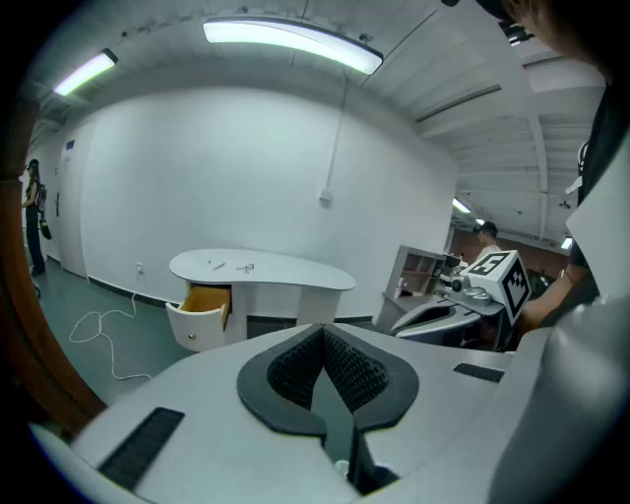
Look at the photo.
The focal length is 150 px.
the surface at (275, 144) depth	106.4 cm
farther target (the surface at (407, 156), the surface at (188, 256))	the surface at (407, 156)
far object the surface at (399, 272) vs the surface at (338, 190)	the surface at (399, 272)
the surface at (227, 210) z distance from camera	110.4 cm
camera-to-surface at (278, 139) distance	105.9 cm
